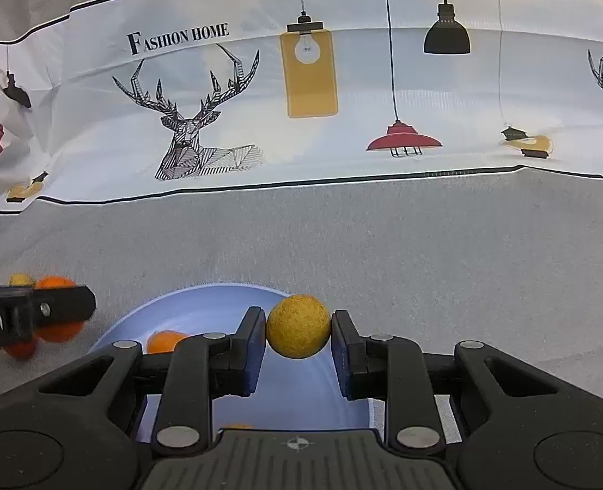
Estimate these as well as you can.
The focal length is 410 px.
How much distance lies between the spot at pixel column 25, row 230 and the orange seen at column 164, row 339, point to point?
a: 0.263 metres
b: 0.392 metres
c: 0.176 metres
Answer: a
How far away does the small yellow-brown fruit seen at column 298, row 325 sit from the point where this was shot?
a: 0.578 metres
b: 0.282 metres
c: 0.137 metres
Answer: c
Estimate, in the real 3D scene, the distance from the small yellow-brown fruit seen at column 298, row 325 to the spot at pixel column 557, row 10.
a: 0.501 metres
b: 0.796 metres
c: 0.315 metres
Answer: a
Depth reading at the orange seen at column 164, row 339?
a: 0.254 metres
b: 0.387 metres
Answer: a
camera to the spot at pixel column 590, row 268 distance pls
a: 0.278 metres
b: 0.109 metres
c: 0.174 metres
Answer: a
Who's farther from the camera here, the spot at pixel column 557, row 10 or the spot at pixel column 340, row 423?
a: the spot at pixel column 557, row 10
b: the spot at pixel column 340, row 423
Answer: a
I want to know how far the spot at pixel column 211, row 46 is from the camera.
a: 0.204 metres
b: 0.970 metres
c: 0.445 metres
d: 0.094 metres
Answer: c
